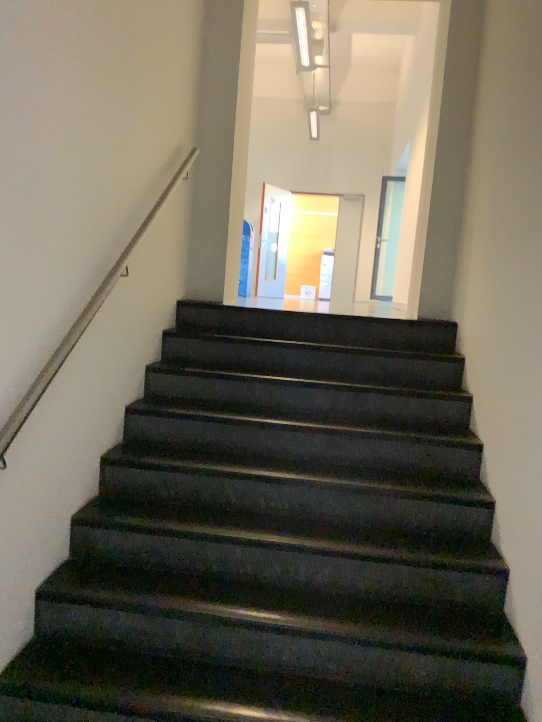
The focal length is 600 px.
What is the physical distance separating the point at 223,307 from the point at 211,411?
90cm

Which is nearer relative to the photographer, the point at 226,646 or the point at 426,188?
the point at 226,646

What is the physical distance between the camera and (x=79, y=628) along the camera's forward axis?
6.81 feet

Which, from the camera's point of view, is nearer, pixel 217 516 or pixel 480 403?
pixel 217 516

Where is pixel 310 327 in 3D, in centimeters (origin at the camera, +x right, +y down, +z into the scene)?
(24, -15, 348)

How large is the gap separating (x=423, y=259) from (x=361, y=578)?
2317 millimetres

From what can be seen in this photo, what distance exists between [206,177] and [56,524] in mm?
2429

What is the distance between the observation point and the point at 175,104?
324cm

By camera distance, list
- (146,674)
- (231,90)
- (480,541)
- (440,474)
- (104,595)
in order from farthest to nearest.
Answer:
(231,90) → (440,474) → (480,541) → (104,595) → (146,674)

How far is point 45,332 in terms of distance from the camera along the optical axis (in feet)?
6.41

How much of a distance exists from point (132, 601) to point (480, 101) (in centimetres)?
290

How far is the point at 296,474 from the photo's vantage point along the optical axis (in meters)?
2.61

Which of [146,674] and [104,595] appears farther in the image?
[104,595]

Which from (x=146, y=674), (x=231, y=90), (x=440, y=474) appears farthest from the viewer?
(x=231, y=90)

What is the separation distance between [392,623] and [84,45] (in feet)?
7.39

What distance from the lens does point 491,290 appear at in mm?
2729

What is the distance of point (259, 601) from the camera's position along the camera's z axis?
85.6 inches

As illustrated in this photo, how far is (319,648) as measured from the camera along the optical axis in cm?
200

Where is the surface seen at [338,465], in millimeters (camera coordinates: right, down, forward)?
(307, 501, 2676)

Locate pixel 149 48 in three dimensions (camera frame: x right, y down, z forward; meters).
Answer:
(-0.55, -1.39, 2.73)

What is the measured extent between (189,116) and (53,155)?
187 cm

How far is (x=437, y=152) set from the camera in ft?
12.2

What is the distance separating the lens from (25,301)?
1816mm
